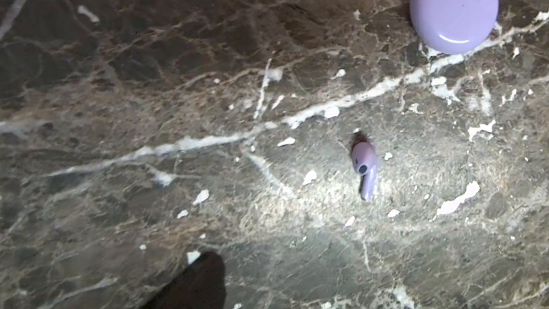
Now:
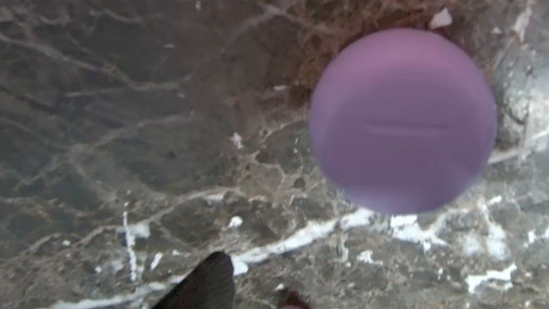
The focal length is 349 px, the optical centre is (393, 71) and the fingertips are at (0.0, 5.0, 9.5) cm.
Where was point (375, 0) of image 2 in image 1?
out of view
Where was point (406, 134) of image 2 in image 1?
out of view
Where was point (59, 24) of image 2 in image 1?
out of view
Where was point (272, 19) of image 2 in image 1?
out of view
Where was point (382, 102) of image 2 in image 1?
out of view
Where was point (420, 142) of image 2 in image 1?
[468, 4]
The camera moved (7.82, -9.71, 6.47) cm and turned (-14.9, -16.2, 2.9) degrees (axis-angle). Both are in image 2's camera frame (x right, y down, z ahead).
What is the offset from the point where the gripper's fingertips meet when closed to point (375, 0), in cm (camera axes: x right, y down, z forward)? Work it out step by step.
In image 1: out of view, so can't triangulate
Estimated depth ≈ 9.4 cm
Right of the camera = (x - centre x) * depth / focal length = (375 - 393) * 9.4 / 349 = -0.5 cm
Down from the camera = (y - centre y) * depth / focal length = (0 - 71) * 9.4 / 349 = -1.9 cm
From the fingertips = (right, down, depth) - fingertips = (-0.5, -1.9, 9.4) - (0.0, 5.0, 9.5) = (-0.5, -6.9, -0.1) cm
Is that point where the fingertips would close? no
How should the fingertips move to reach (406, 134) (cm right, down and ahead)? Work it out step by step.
In image 1: out of view, so can't triangulate
Estimated depth ≈ 8.6 cm
Right of the camera ≈ 0.3 cm
Down from the camera ≈ 1.4 cm
From the fingertips = (right, down, depth) - fingertips = (0.3, 1.4, 8.6) - (0.0, 5.0, 9.5) = (0.3, -3.6, -0.9) cm
Is that point where the fingertips would close? no
